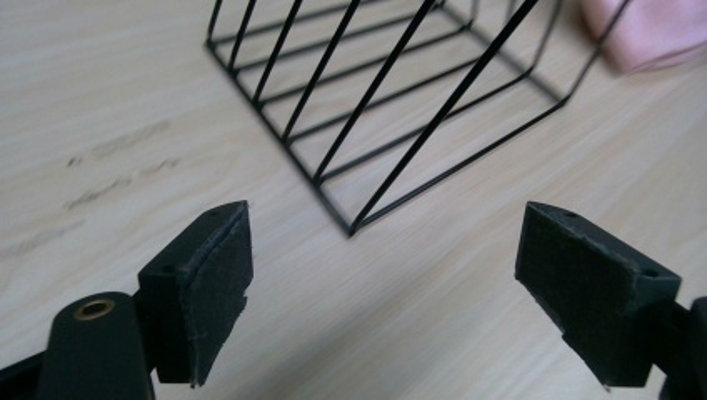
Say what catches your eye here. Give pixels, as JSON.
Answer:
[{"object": "wire rack", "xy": [367, 107]}]

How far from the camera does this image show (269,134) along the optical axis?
0.666ft

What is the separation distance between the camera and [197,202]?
0.574ft

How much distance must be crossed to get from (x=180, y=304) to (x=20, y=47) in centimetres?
24.5

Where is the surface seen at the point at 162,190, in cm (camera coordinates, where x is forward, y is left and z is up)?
(17.5, 9.3, 0.5)

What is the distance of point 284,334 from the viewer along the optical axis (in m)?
0.151

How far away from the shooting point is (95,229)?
0.161 meters

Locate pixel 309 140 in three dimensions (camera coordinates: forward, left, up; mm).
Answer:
(205, 25, 34)

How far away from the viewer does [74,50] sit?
0.215m

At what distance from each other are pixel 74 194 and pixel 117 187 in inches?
0.71

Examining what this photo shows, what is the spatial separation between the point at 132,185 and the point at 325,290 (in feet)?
0.350

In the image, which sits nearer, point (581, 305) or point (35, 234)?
point (581, 305)

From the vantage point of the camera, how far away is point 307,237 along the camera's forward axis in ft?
0.572

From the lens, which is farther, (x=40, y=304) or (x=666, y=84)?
(x=666, y=84)

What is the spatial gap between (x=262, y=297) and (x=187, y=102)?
0.403 feet

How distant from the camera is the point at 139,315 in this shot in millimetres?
65

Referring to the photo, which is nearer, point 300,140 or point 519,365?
point 519,365

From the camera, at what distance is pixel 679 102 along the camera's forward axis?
27.8 centimetres
